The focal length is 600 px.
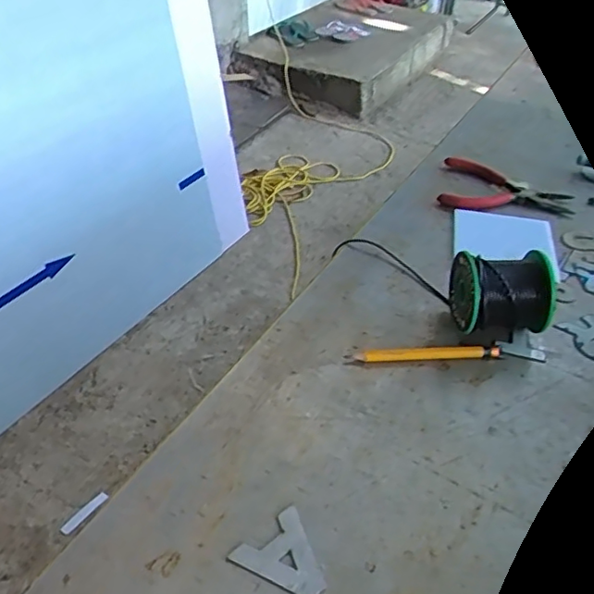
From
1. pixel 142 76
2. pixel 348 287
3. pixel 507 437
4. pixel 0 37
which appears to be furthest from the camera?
pixel 142 76

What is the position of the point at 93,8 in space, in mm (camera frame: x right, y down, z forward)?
(-392, -556, 1160)

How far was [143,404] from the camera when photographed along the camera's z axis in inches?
54.85

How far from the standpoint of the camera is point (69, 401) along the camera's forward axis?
1400 mm

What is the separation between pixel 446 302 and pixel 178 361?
1.06m

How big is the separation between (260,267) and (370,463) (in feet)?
4.67

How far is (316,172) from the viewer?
7.922 feet

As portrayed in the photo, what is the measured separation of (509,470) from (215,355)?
1.16 metres

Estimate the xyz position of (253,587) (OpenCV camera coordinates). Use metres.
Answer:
(-0.026, 0.174, 0.359)

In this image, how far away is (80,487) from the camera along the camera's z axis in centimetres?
123.9

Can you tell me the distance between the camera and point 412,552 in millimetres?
380

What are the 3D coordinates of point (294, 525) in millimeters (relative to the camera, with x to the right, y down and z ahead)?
(-1, 147, 387)

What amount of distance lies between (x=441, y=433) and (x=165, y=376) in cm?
111.5

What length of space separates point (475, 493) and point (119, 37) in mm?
1126

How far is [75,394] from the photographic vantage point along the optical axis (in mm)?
1414

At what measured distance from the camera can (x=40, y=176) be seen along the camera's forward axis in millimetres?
1254

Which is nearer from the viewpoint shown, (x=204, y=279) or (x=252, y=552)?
(x=252, y=552)

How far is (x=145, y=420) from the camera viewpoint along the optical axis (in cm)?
135.5

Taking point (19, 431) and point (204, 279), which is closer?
point (19, 431)

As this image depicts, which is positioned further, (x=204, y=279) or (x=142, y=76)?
(x=204, y=279)

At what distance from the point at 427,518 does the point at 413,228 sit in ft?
1.19

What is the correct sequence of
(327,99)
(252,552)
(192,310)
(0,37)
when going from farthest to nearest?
(327,99) → (192,310) → (0,37) → (252,552)

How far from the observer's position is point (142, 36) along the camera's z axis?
1203 mm
